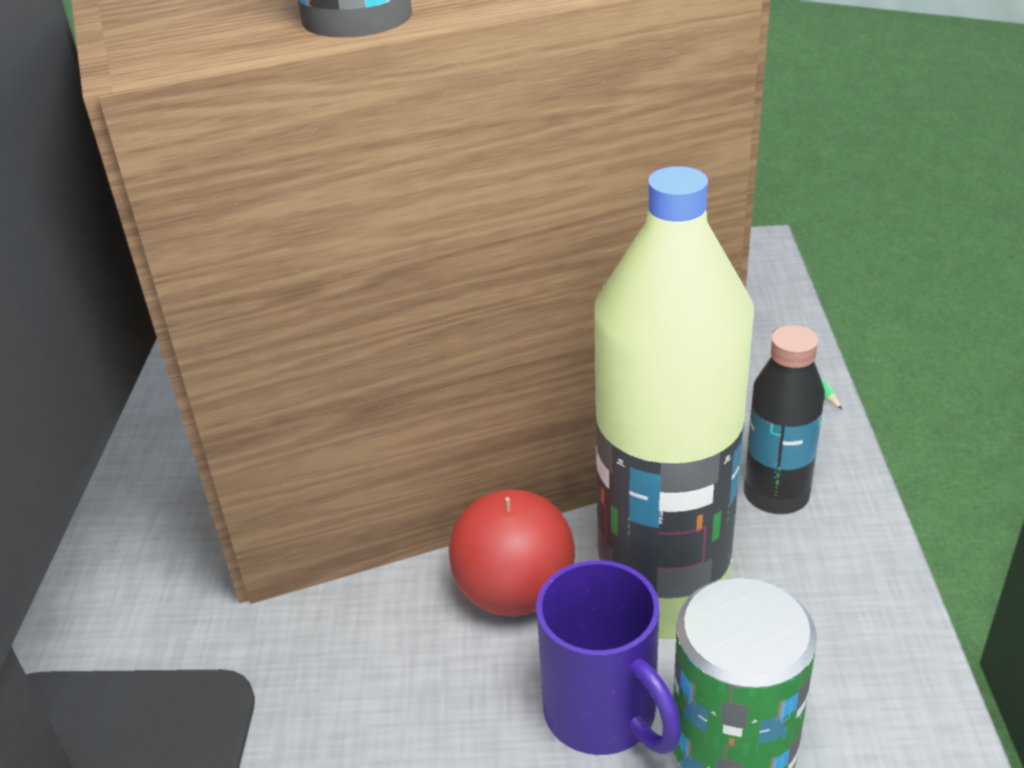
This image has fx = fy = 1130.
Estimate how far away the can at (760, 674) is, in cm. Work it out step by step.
Actual size ≈ 7.2 cm
Edges: (674, 671), (810, 677)
Apparent size = √((810 − 674)² + (677 − 671)²) = 136 px
Distance = focal length × actual size / apparent size = 1130 × 7.2 / 136 = 59.8 cm
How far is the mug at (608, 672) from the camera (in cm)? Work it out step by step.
Actual size ≈ 11.5 cm
Edges: (601, 560), (614, 753)
Apparent size = √((614 − 601)² + (753 − 560)²) = 193 px
Distance = focal length × actual size / apparent size = 1130 × 11.5 / 193 = 67.3 cm
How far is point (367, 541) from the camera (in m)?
0.786
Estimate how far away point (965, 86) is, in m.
3.088
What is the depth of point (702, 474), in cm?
65.2
